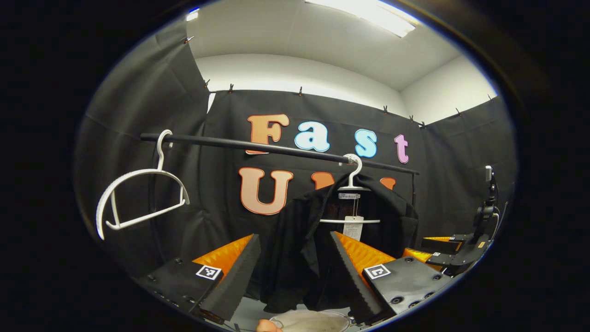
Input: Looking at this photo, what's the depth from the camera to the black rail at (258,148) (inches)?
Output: 11.3 in
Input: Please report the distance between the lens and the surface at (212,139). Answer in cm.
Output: 25.9 cm
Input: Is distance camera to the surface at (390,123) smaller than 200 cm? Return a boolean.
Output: true
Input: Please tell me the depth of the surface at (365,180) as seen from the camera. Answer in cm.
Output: 33.0 cm
